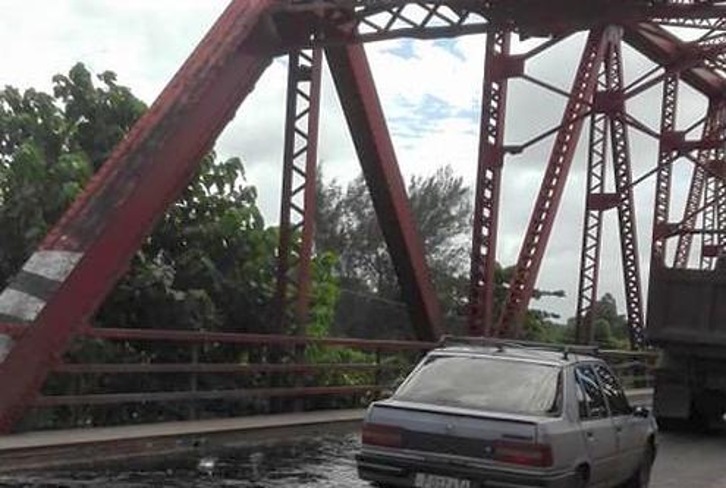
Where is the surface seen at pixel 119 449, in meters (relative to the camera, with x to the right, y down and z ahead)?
(-2.62, 2.21, 11.90)

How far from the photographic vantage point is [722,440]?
1799cm

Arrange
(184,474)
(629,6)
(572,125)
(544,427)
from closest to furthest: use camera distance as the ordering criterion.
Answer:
1. (544,427)
2. (184,474)
3. (629,6)
4. (572,125)

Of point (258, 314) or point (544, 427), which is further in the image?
point (258, 314)

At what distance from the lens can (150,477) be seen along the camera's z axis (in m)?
10.4

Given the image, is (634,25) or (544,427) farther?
(634,25)

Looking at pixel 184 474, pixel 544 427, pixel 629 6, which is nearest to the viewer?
pixel 544 427

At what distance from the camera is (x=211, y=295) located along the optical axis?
17.3m

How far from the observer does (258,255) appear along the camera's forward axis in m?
17.9

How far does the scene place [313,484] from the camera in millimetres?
10510

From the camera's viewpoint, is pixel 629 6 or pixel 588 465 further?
pixel 629 6

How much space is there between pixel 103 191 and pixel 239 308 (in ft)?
14.3

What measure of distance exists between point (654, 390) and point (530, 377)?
400 inches

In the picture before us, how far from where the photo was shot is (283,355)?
1727cm

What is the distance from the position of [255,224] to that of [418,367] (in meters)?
8.36

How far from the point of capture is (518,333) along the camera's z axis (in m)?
19.3

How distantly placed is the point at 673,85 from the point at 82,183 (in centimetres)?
1828

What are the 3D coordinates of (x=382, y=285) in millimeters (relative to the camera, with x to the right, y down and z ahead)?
(871, 1874, 50152)

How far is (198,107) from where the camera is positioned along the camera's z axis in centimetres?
1502

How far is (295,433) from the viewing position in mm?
14958

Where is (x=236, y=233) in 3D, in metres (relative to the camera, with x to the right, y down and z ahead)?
(-1.99, -0.16, 17.49)

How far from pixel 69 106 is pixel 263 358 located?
16.4 ft

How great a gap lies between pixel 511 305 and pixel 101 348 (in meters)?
7.40
